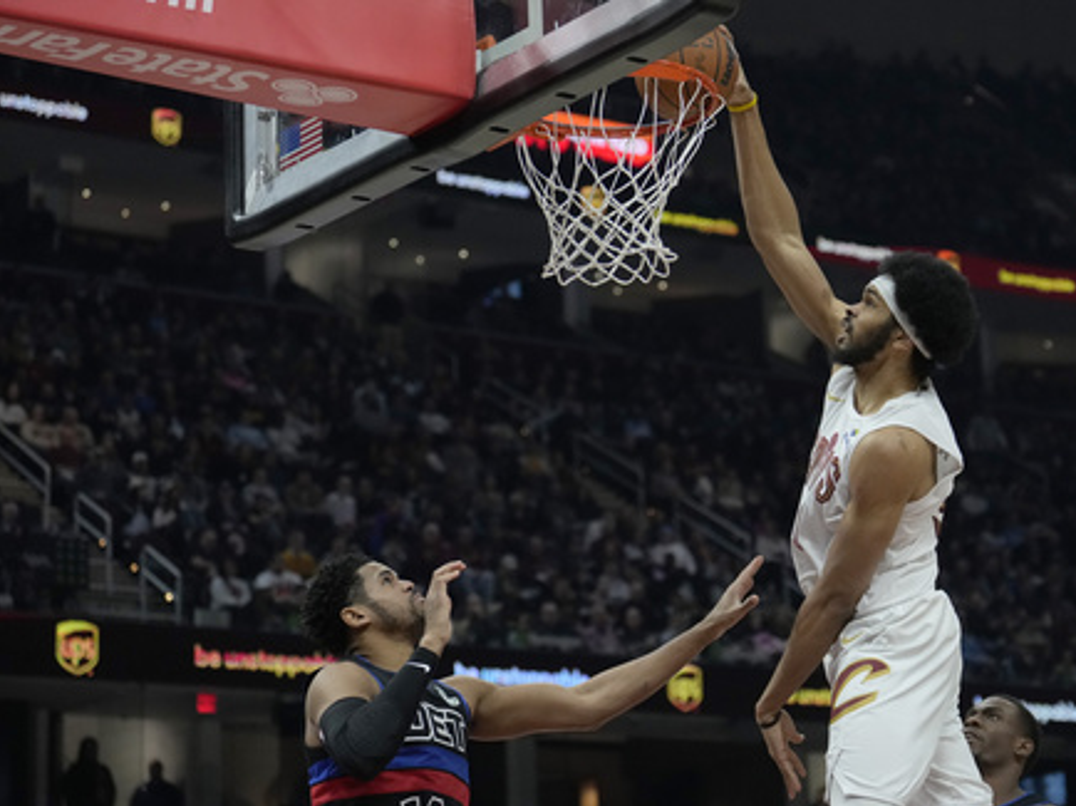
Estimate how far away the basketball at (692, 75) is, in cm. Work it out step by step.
Edge pixels: (646, 105), (737, 54)
Actual size ≈ 31.7 cm
Size in the image = √((737 - 646)² + (105 - 54)²) = 104 px
Focal length ≈ 1990 px
Depth = focal length · actual size / size in the image = 1990 · 31.7 / 104 = 606.6 cm
